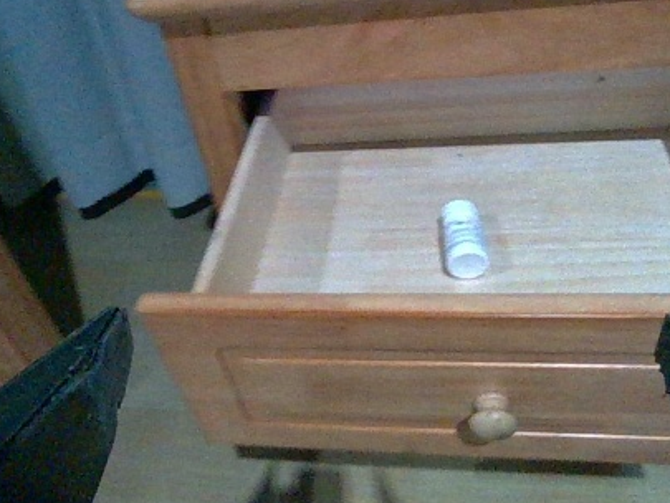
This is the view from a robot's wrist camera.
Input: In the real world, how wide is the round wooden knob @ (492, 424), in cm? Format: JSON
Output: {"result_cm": 2.3}
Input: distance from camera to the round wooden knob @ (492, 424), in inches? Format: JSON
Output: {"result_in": 13.8}
